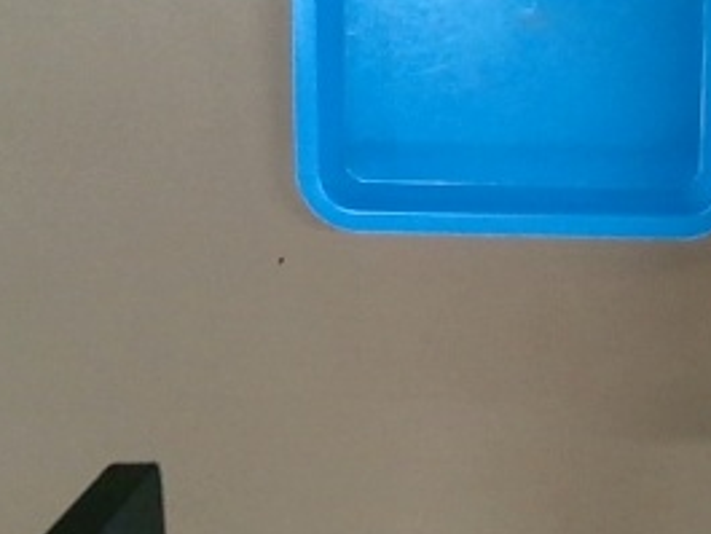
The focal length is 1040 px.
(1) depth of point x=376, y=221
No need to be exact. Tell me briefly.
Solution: Point x=376, y=221 appears at a camera distance of 63 centimetres.
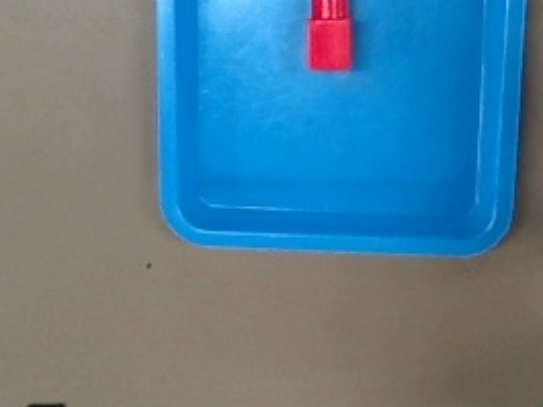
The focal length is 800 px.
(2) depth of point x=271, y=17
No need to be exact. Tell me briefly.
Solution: Point x=271, y=17 appears at a camera distance of 59 centimetres.
